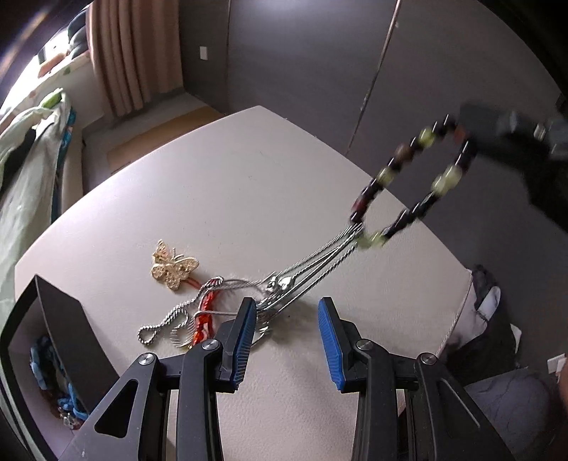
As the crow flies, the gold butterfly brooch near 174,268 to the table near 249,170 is 12 cm.
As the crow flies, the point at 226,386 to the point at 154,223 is 16 cm.
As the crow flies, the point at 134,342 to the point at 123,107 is 155 cm.
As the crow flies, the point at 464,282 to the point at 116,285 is 32 cm.
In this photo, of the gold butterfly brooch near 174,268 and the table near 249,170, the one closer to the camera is the gold butterfly brooch.
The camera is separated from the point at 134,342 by 12 cm.
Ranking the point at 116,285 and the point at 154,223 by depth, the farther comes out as the point at 154,223.
